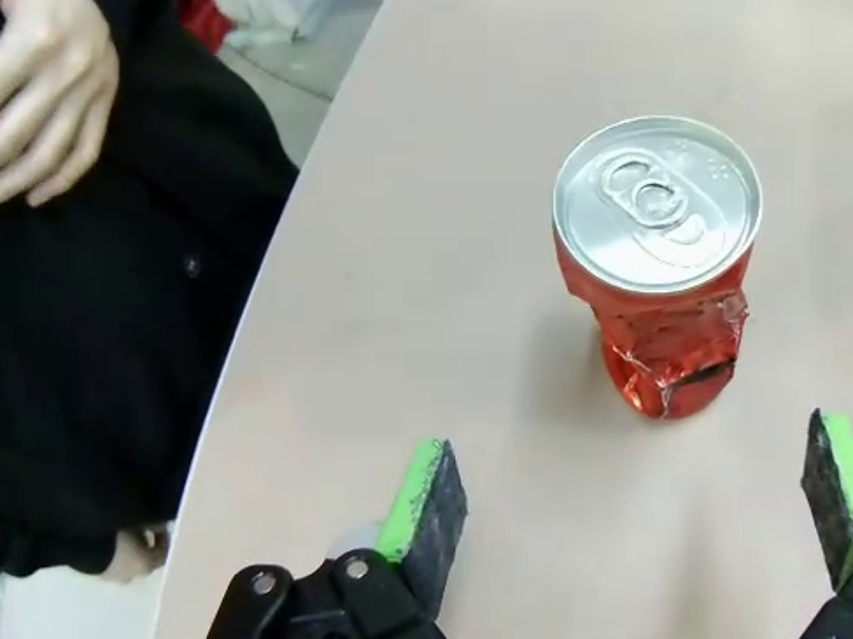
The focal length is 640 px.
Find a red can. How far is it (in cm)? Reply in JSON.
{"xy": [657, 195], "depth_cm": 14.9}
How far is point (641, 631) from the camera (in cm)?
20.4
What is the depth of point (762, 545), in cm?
21.4
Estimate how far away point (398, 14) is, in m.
0.373
